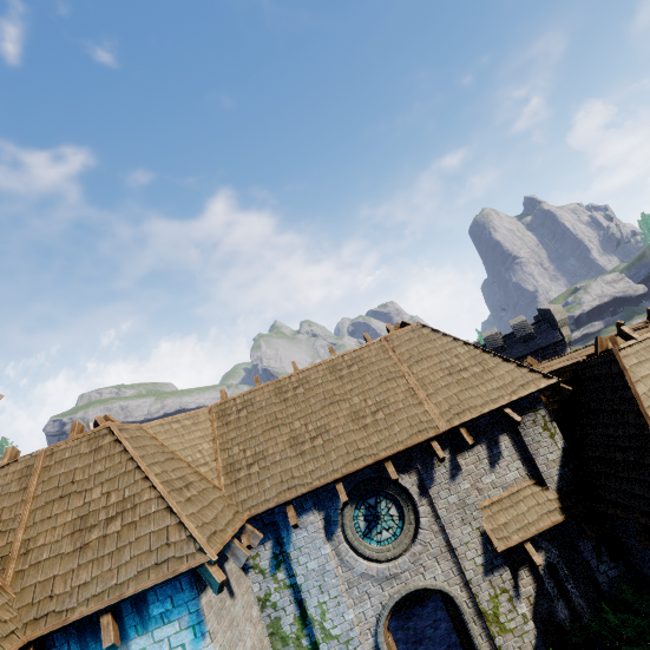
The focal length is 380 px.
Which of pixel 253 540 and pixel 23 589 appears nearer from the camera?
pixel 23 589

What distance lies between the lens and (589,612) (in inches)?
350

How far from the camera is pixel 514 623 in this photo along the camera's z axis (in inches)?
345

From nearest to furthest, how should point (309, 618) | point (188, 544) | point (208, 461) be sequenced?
point (188, 544) → point (309, 618) → point (208, 461)

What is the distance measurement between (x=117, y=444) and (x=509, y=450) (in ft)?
31.9

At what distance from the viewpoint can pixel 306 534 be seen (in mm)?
9307

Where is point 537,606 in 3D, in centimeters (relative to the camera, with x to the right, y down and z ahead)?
(522, 697, 901)

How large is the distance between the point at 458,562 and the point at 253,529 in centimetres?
513

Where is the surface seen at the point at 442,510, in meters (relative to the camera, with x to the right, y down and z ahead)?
(3.02, 4.77, 9.45)

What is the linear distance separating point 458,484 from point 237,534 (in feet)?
18.4

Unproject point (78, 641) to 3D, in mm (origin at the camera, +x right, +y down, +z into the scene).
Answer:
(-4117, 5345, 6387)

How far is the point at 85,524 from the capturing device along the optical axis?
7.17 metres

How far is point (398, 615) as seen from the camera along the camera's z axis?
44.5 feet

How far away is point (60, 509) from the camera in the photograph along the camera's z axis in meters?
7.51

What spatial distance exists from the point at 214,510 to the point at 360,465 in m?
3.54

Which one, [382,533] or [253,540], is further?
[382,533]

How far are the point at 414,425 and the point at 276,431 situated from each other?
151 inches

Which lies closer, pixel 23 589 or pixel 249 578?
pixel 23 589

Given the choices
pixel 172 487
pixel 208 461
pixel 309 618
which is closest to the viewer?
pixel 172 487

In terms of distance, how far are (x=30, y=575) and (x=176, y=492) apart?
2559 mm

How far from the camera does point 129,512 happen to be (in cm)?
716

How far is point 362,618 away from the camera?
8.89 meters

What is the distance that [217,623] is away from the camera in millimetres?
6800
